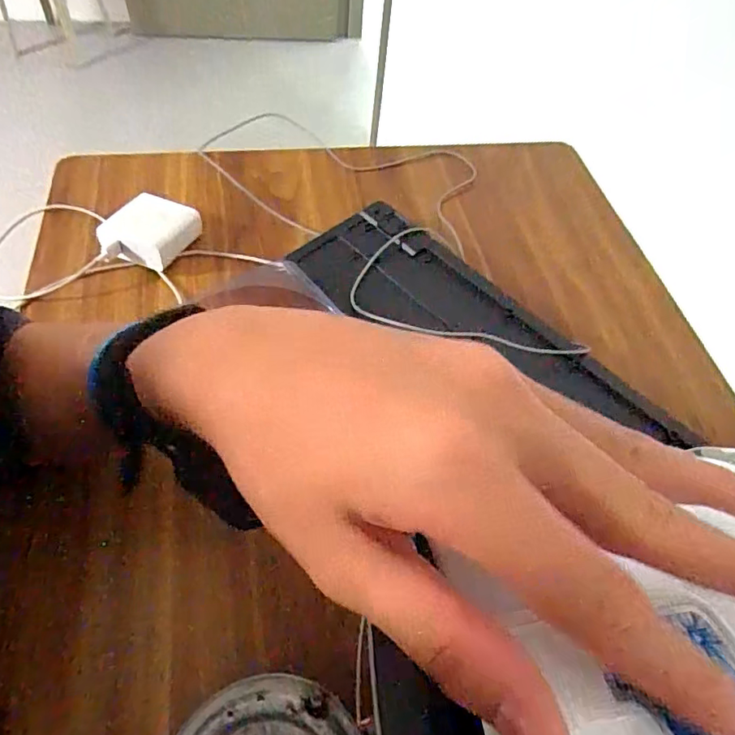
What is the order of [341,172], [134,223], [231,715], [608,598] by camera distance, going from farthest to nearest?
[341,172]
[134,223]
[231,715]
[608,598]

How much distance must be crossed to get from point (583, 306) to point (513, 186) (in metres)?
0.173

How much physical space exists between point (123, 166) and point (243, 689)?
536 millimetres

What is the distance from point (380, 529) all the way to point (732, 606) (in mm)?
93

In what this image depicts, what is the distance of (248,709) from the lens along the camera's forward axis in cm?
28.1

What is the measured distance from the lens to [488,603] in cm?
11.9

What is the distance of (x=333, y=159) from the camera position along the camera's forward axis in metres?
0.593

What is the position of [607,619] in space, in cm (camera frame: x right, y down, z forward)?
(5.3, 5.5, 11.4)

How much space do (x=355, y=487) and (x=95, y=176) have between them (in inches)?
23.77

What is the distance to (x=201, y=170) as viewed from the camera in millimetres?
551

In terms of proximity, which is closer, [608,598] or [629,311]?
[608,598]

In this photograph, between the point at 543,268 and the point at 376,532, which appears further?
the point at 543,268

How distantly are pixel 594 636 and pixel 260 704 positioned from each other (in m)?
0.234

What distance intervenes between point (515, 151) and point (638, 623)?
622mm

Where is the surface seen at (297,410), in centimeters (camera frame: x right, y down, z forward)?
(-2.0, 1.2, 14.6)

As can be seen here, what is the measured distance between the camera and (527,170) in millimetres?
606

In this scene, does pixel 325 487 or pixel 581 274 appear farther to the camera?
pixel 581 274

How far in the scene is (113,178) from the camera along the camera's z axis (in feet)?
1.920

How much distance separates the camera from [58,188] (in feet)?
1.935

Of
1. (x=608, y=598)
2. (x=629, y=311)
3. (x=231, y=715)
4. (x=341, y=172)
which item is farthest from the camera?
(x=341, y=172)

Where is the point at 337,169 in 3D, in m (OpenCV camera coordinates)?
(-0.034, -0.230, 0.603)

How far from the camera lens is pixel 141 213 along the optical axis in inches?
18.72

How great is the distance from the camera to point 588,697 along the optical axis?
0.404ft
